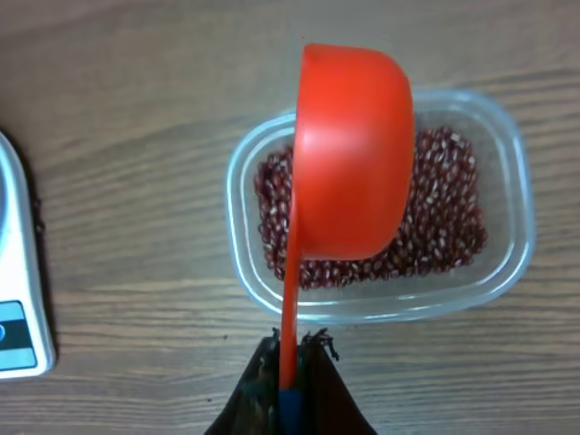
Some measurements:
> Which of these two is further from the camera: point (114, 41), point (456, 135)?
point (114, 41)
> How far is point (114, 41) located from point (174, 119) in mm?
approx. 80 mm
> At what distance from the camera does point (216, 359) appear in mm?
approx. 299 mm
